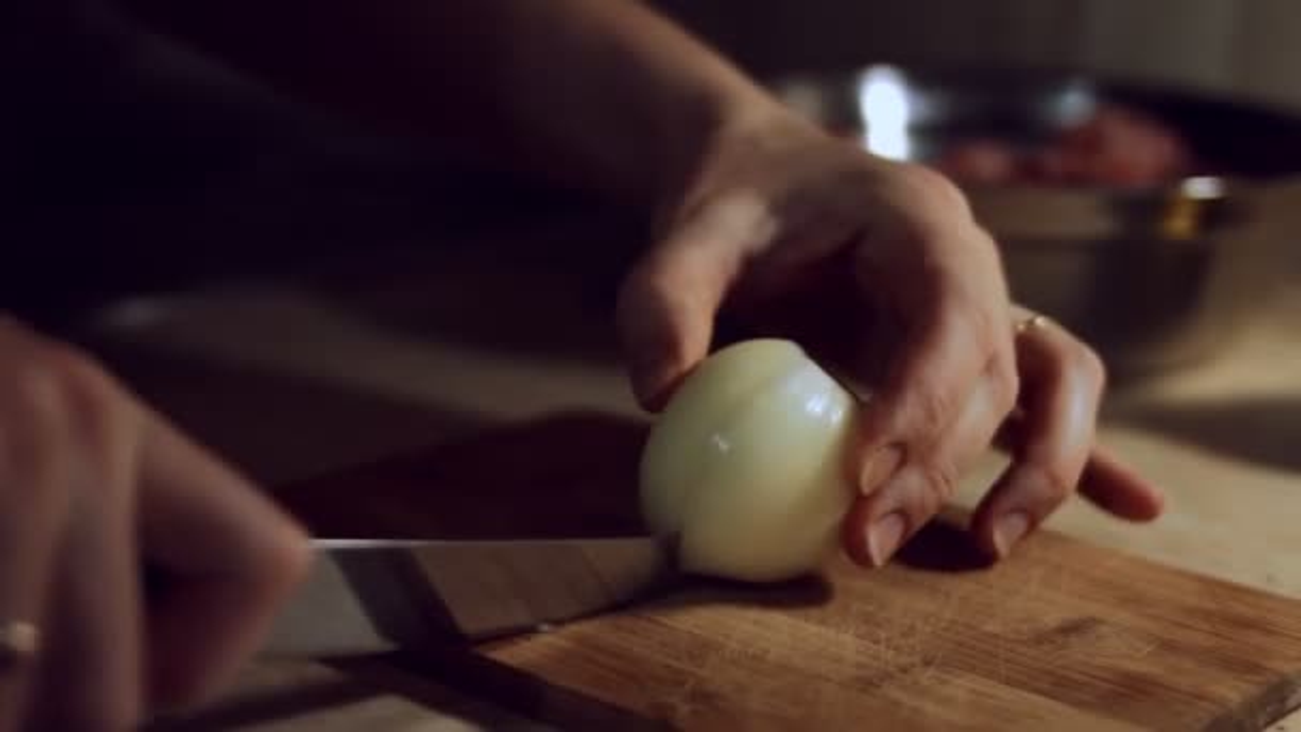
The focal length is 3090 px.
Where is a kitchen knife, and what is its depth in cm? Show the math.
Location: (456, 589)
Edge pixels: (277, 619), (670, 563)
Span in pixels = √((670 − 277)² + (619 − 563)²) = 397 px
Actual span ≈ 12.5 cm
Depth = focal length × actual span ÷ span in pixels = 3090 × 12.5 ÷ 397 = 97.3 cm
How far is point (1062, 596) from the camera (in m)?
1.04
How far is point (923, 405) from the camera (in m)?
1.03
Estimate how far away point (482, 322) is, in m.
1.44
